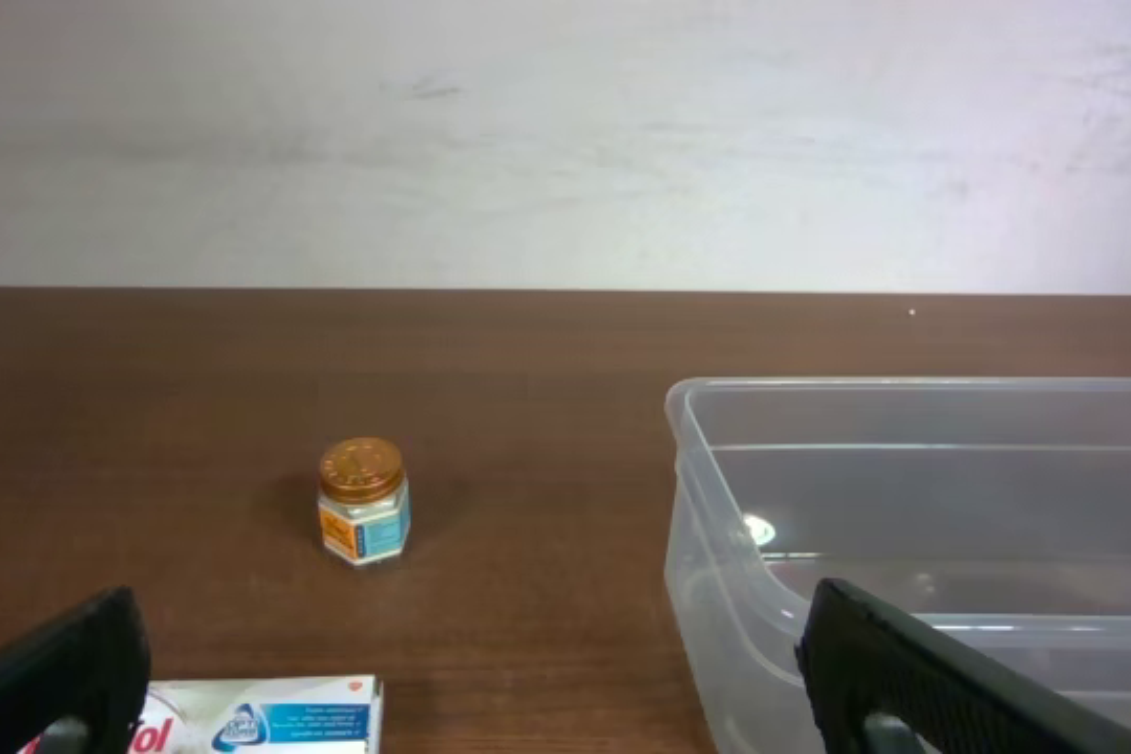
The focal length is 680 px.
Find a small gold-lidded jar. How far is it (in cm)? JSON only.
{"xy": [365, 484], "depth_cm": 31.9}
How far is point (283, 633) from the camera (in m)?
0.301
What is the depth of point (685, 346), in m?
0.546
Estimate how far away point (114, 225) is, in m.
0.607
